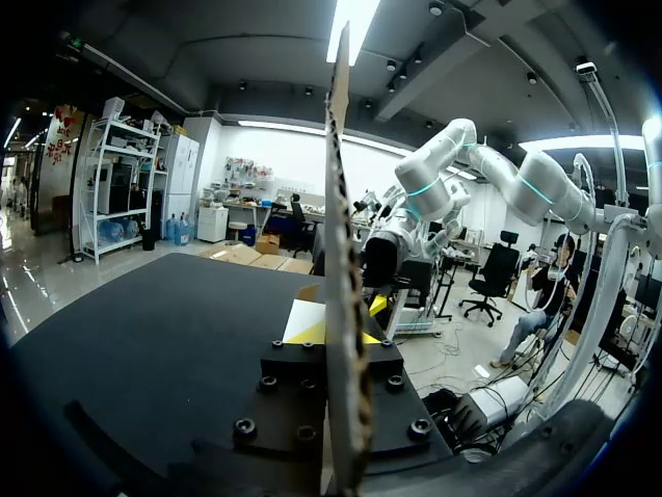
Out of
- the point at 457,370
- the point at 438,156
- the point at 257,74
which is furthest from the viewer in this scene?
the point at 257,74

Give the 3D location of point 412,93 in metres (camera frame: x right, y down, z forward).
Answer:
(1.223, -2.337, 2.536)

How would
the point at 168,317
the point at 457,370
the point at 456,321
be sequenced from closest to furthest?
the point at 168,317, the point at 457,370, the point at 456,321

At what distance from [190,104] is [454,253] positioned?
5.448 m

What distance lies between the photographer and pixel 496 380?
798 mm

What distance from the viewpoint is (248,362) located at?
0.285 meters

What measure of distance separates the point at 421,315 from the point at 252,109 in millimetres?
4872

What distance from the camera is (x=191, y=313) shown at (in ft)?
1.180

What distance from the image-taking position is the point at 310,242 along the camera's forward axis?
170.48 inches

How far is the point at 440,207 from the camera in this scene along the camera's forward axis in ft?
1.636

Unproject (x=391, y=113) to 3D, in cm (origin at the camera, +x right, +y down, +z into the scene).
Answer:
(116.0, -258.7, 354.2)

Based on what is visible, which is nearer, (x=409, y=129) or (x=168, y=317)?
(x=168, y=317)

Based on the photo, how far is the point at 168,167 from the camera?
291.6 centimetres

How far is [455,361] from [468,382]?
0.273 m

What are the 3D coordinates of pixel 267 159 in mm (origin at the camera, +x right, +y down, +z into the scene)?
(-1458, -2030, 4596)

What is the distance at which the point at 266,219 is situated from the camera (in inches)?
168.17

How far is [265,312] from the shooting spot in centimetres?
44.2

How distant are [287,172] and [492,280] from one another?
14.670ft

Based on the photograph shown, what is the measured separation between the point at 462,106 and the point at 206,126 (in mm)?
5250

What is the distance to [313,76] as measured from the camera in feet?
10.319

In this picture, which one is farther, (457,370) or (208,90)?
(208,90)

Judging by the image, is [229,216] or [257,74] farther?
[229,216]

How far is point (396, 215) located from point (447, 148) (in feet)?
0.755
